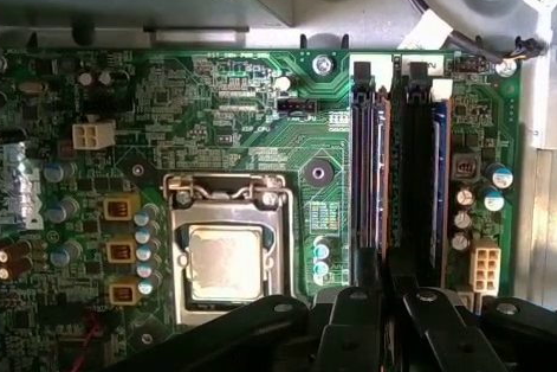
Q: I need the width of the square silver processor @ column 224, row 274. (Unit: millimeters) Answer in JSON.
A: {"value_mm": 30}
